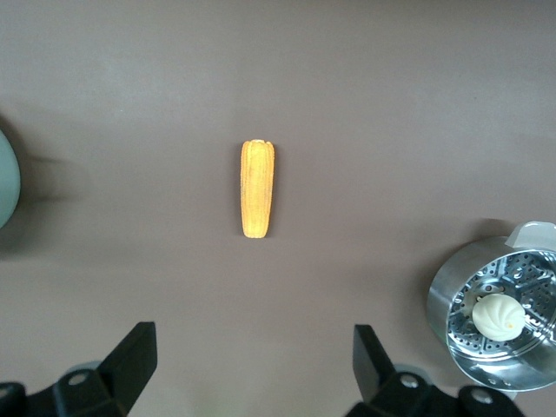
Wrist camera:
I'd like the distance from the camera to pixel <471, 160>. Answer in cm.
54.2

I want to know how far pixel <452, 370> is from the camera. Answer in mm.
617

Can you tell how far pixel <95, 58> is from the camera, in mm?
523

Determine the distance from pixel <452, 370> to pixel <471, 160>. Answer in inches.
15.2

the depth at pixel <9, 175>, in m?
0.531

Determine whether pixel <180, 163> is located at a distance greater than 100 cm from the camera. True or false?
False

